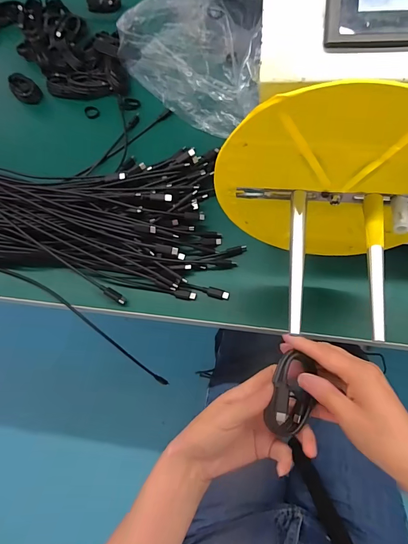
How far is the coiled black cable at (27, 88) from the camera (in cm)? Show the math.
Endpoints: (10, 75), (38, 103)
Actual size: about 7.3 cm
Size in pixels = sqrt((38 - 10)^2 + (103 - 75)^2) = 40 px
Focal length: about 330 px
Depth = focal length * actual size / size in pixels = 330 * 7.3 / 40 = 60.2 cm
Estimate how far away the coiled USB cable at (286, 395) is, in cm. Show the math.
Endpoints: (303, 354), (281, 439)
Actual size: about 7.9 cm
Size in pixels = sqrt((303 - 281)^2 + (439 - 354)^2) = 88 px
Depth = focal length * actual size / size in pixels = 330 * 7.9 / 88 = 29.6 cm
